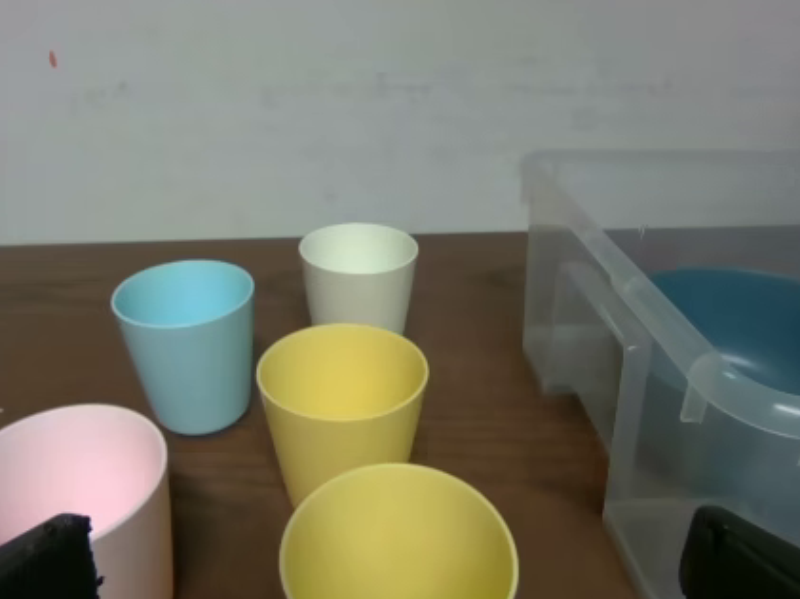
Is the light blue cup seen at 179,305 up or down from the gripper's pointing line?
You'd move down.

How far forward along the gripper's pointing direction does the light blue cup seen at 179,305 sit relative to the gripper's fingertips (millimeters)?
260 mm or so.

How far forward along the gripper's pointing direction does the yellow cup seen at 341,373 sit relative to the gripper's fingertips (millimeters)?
203 mm or so.

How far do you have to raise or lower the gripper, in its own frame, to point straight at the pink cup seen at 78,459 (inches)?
The TCP, moving up or down in gripper coordinates to center on the pink cup seen at 78,459, needs to go 3.7 in down.

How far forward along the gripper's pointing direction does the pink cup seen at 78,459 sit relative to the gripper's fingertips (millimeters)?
136 mm or so.

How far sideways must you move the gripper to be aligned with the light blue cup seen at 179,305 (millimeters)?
That's 116 mm left.

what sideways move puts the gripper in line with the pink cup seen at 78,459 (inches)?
Best guess: 4.9 in left.

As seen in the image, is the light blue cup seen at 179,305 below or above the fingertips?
In the image, the light blue cup seen at 179,305 is above the fingertips.

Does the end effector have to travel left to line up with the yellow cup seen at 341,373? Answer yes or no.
yes

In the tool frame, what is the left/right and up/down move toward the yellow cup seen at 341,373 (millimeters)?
Move the gripper 18 mm left and 90 mm down.

